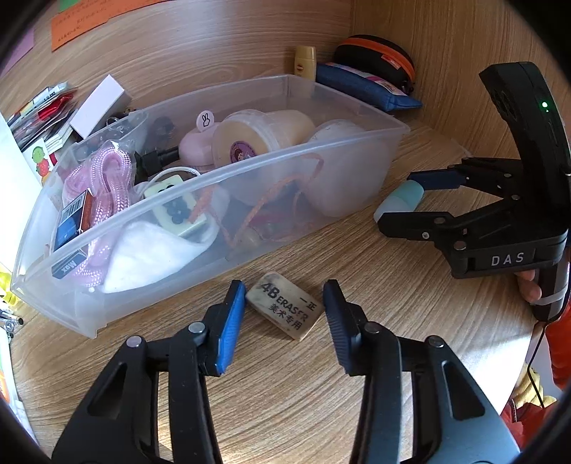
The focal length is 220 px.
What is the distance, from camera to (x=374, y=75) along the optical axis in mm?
272

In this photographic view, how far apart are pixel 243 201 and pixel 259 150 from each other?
44 millimetres

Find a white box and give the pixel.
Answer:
(101, 105)

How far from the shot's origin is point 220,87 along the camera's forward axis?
0.580 feet

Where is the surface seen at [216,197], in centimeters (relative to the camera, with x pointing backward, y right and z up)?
(-8.8, -2.9, 1.4)

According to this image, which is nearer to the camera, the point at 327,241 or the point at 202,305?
the point at 202,305

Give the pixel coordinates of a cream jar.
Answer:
(257, 135)

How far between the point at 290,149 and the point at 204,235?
5.8 centimetres

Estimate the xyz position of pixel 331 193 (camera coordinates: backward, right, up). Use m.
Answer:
(-0.131, 0.028, 0.023)

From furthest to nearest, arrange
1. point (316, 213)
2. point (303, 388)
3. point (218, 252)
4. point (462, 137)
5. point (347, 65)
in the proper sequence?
point (347, 65), point (462, 137), point (316, 213), point (218, 252), point (303, 388)

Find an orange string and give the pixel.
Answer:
[259, 203]

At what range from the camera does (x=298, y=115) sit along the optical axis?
15.7 centimetres

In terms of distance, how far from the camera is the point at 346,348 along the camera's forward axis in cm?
7.2

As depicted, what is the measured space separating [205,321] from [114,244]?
0.053 m

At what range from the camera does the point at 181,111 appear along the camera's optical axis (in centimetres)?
17.6

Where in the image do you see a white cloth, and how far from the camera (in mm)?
[142, 257], 90 mm

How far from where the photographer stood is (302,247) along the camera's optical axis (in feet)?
0.489

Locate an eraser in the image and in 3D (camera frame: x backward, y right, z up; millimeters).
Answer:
(283, 308), at (-111, -1, -41)

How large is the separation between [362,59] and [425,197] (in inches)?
10.65

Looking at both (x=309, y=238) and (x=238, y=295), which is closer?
(x=238, y=295)

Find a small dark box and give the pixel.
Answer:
[71, 221]

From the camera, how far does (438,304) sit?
0.118 metres

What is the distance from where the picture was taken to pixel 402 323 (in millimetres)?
113
